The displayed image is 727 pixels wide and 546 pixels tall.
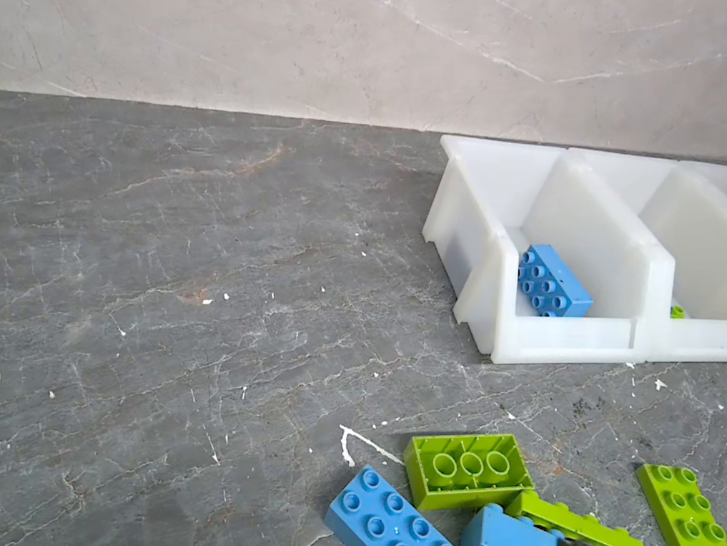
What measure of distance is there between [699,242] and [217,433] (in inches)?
17.00

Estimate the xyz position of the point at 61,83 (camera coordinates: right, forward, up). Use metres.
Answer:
(-0.321, 0.499, 0.186)

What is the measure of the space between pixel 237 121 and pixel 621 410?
43.3 centimetres

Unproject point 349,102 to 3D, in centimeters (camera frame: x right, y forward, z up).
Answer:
(-1.9, 59.5, 19.0)

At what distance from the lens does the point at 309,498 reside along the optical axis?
251 millimetres

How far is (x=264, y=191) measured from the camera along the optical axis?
43.9cm

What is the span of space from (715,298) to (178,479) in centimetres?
44.4

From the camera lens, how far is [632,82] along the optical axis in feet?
2.224

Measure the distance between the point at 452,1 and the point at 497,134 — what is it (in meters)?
0.178

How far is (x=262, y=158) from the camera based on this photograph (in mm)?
476

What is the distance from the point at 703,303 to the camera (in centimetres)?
43.7

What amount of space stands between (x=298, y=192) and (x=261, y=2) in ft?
0.657

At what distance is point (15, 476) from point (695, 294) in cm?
52.2

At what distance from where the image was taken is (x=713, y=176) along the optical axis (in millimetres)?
496

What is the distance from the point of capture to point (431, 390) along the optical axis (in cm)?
32.3

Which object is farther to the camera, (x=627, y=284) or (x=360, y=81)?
(x=360, y=81)

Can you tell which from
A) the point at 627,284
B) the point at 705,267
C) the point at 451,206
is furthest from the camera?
the point at 705,267

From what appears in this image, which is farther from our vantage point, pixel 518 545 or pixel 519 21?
pixel 519 21

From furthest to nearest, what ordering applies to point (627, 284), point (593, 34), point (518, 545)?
point (593, 34) > point (627, 284) > point (518, 545)

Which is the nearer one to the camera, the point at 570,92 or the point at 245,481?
the point at 245,481

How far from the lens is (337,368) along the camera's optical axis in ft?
1.040

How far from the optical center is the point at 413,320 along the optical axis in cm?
36.6

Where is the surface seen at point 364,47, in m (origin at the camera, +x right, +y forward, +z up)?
(-0.001, 0.559, 0.234)
